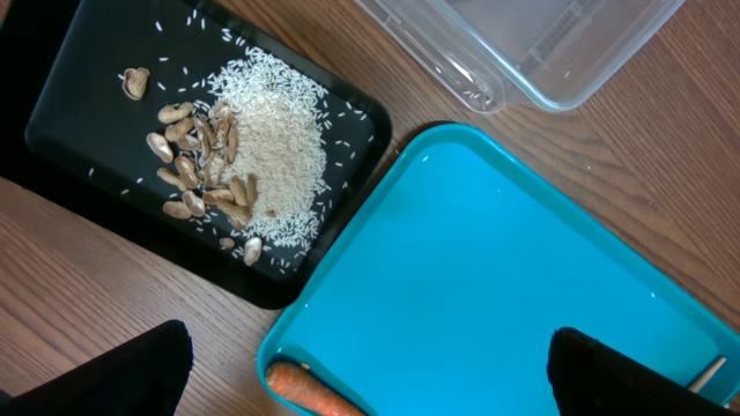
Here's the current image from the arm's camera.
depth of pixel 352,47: 30.3 centimetres
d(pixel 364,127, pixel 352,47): 6.4 centimetres
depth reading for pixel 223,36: 29.4 centimetres
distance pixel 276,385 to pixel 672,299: 37.9 centimetres
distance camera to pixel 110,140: 30.4 centimetres
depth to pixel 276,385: 32.8 centimetres
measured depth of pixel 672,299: 35.7 centimetres
